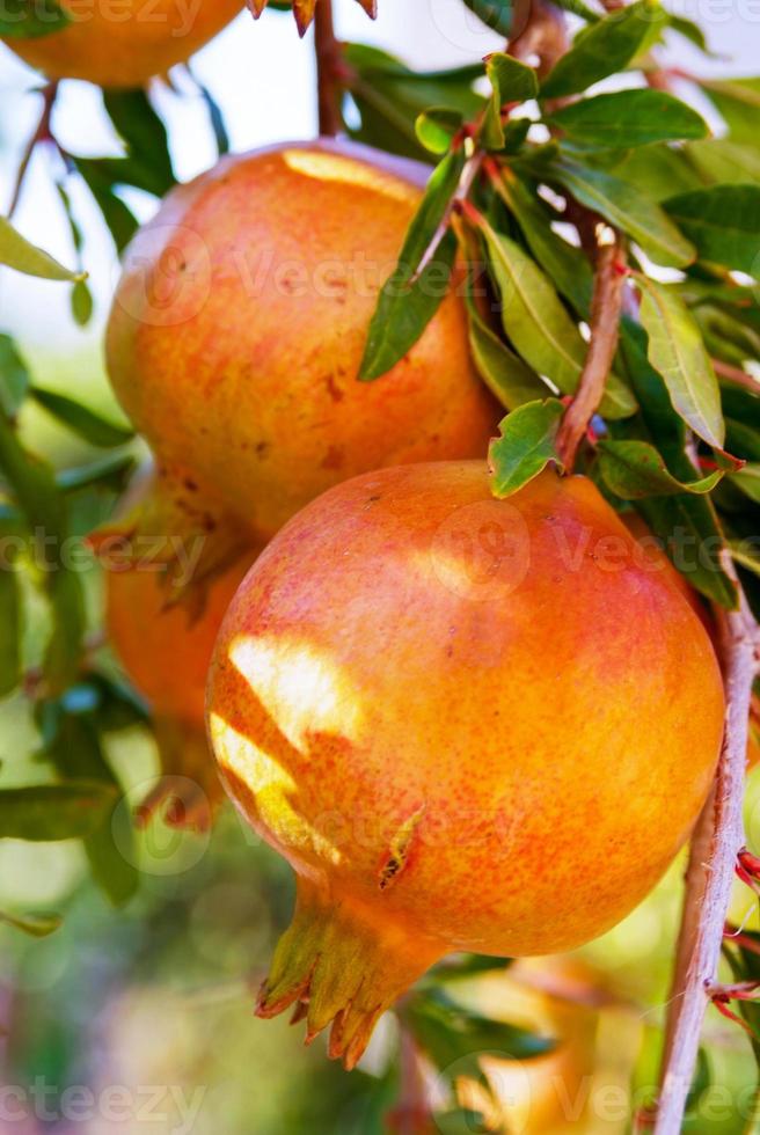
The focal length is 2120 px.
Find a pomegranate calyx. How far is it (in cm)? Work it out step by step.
Pixel: (342, 969)
Edges: (258, 1016), (404, 930)
Size in pixels = sqrt((404 - 258)^2 + (1016 - 930)^2) = 169 px
Actual size ≈ 2.8 cm
Distance from the camera = focal length * actual size / size in pixels = 2120 * 2.8 / 169 = 35.1 cm
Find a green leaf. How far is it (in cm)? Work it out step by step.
Pixel: (680, 509)
Edges: (625, 316), (715, 601)
Size in pixels = sqrt((715 - 625)^2 + (601 - 316)^2) = 299 px
Actual size ≈ 5.2 cm
Distance from the camera = focal length * actual size / size in pixels = 2120 * 5.2 / 299 = 36.9 cm
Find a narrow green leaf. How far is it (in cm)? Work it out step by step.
Pixel: (408, 286)
Edges: (378, 376), (461, 149)
Size in pixels = sqrt((461 - 378)^2 + (376 - 149)^2) = 242 px
Actual size ≈ 4.3 cm
Distance from the camera = focal length * actual size / size in pixels = 2120 * 4.3 / 242 = 37.7 cm
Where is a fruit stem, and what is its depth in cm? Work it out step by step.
Pixel: (597, 349)
Edges: (567, 471), (618, 235)
Size in pixels = sqrt((618 - 567)^2 + (471 - 235)^2) = 241 px
Actual size ≈ 4.2 cm
Distance from the camera = focal length * actual size / size in pixels = 2120 * 4.2 / 241 = 36.9 cm
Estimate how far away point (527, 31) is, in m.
0.420
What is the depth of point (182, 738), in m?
0.494
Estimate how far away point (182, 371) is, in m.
0.394
